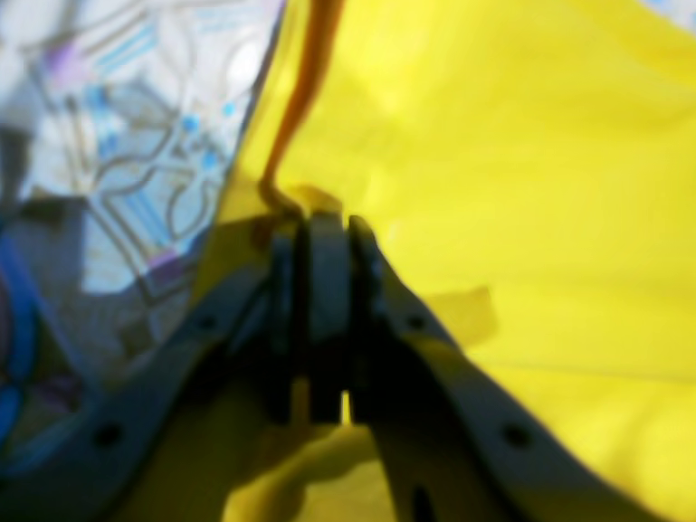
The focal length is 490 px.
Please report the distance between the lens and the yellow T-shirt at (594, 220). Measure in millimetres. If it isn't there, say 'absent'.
146

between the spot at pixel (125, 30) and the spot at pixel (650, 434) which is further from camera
spot at pixel (650, 434)

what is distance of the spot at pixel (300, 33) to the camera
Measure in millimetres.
109

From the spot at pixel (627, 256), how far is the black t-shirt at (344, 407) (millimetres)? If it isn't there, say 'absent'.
absent

